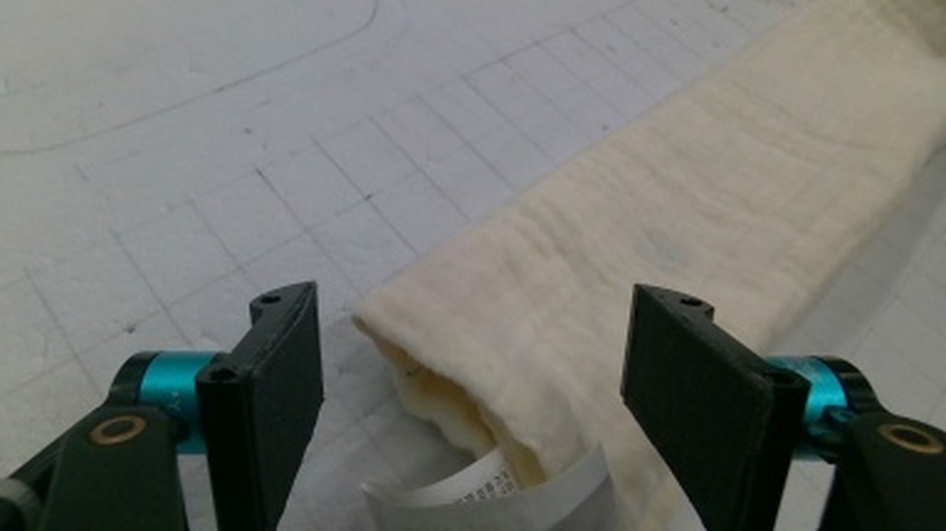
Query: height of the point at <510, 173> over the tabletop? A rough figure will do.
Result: 0.00 m
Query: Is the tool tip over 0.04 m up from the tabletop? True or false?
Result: false
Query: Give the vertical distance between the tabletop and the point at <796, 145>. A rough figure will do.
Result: 0.02 m
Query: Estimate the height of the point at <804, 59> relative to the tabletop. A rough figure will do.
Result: 0.02 m
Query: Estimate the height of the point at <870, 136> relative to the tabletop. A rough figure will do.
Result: 0.02 m
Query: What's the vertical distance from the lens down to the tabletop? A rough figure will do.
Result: 0.12 m
